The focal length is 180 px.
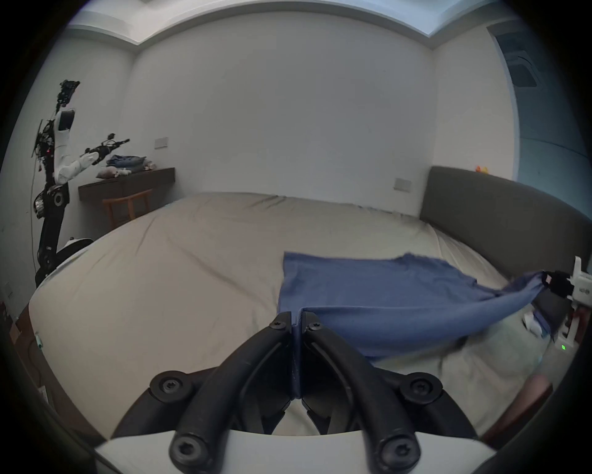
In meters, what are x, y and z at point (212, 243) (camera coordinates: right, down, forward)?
(-0.289, 0.021, 0.559)

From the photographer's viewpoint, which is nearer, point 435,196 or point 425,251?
point 425,251

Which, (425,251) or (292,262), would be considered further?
(425,251)

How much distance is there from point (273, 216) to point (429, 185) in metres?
1.338

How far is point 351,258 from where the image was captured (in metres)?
0.562

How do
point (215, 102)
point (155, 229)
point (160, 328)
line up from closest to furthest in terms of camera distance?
point (160, 328) < point (155, 229) < point (215, 102)

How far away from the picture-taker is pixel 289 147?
120.4cm

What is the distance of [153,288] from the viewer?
318mm

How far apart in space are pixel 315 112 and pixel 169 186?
1425 mm

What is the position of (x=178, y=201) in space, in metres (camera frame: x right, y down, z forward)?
(-0.818, -0.252, 1.033)

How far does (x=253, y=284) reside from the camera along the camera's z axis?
0.401 metres

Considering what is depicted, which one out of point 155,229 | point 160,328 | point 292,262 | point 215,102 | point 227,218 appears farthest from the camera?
point 215,102

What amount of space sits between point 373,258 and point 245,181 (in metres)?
1.127

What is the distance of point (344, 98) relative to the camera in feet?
3.376

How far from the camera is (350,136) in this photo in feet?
3.793

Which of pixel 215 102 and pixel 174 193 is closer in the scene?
pixel 215 102

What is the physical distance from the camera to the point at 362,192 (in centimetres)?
133.0

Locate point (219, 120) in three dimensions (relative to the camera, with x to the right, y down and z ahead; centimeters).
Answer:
(-61.3, -92.7, 110.5)

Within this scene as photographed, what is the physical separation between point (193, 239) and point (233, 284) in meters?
0.308

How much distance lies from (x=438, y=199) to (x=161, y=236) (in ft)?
5.781

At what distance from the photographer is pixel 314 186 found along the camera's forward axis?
1325 millimetres

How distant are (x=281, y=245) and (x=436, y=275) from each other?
1.798 ft

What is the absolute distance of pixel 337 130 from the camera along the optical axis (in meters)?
1.143
